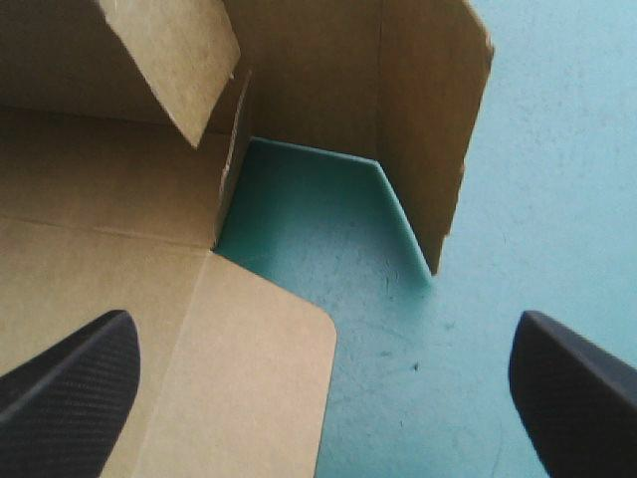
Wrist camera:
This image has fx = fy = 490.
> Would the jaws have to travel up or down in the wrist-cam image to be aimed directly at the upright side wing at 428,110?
Up
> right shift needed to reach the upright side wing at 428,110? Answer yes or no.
Yes
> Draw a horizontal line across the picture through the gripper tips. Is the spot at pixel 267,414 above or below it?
Below
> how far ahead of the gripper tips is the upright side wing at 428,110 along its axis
4.8 in
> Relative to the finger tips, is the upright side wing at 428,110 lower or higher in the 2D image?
Higher
